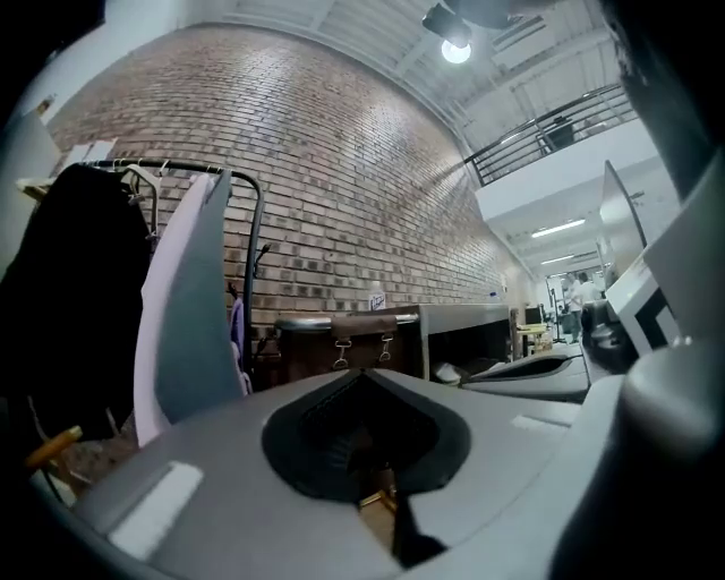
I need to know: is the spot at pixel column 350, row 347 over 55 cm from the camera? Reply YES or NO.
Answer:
NO
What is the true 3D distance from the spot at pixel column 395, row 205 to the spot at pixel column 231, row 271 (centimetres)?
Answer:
108.0 cm
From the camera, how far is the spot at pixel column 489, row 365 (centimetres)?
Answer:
71.1 cm
